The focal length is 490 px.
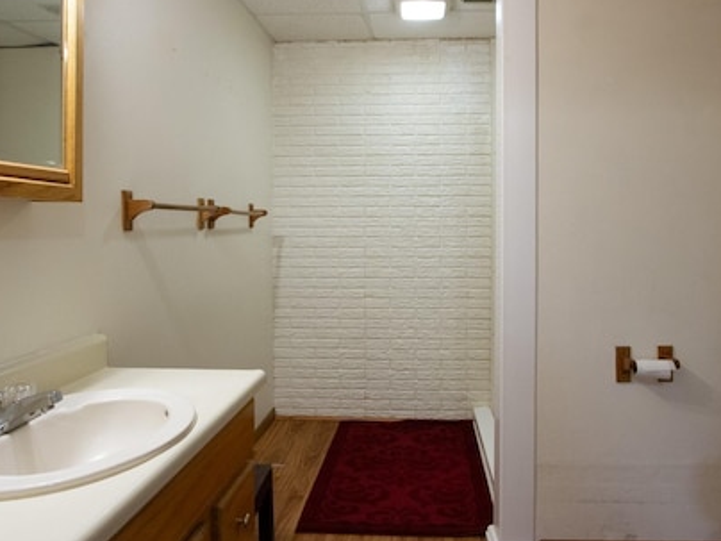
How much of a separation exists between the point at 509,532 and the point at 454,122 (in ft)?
6.96

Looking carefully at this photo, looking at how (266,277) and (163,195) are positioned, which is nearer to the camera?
(163,195)

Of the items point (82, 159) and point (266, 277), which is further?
point (266, 277)

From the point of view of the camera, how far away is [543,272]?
1718 mm

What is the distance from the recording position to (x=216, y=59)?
2.15 meters

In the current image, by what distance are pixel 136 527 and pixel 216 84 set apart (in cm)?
184

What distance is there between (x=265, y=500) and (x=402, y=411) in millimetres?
1426

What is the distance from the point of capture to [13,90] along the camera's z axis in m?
1.04

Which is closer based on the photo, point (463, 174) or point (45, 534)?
point (45, 534)

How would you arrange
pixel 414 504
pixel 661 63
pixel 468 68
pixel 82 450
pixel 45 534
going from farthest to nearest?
pixel 468 68 > pixel 414 504 > pixel 661 63 > pixel 82 450 > pixel 45 534

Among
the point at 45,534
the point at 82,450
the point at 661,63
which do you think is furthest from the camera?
the point at 661,63

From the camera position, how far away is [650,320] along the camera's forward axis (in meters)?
1.70

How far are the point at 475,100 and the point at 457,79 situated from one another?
171 millimetres

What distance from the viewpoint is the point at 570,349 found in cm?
174

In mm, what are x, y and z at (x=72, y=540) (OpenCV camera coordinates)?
(-361, 336, 673)

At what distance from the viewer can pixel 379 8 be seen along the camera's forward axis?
243 centimetres

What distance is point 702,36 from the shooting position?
1591mm

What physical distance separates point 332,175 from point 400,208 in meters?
0.47

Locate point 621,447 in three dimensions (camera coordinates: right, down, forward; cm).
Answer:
(94, 63, 176)

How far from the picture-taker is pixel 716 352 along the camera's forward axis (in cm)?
169

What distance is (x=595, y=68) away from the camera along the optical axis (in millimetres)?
1631

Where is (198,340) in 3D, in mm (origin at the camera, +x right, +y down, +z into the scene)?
(-648, 272, 2057)

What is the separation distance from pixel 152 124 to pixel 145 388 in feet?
2.96
